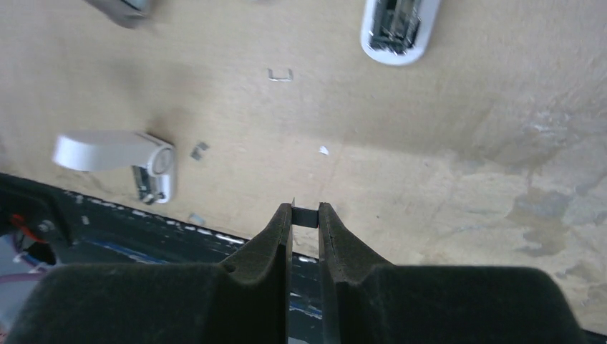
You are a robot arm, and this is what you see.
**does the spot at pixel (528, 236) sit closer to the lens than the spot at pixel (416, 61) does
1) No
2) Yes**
1) No

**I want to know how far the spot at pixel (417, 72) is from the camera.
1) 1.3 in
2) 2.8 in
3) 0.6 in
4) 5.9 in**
4) 5.9 in

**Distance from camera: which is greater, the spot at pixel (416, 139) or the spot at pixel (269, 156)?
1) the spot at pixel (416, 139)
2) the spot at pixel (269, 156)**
2) the spot at pixel (269, 156)

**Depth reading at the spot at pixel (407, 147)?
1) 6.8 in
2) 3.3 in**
1) 6.8 in

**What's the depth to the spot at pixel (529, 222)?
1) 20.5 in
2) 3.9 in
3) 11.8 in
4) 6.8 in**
4) 6.8 in

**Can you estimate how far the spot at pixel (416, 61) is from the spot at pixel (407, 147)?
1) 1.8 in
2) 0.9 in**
1) 1.8 in

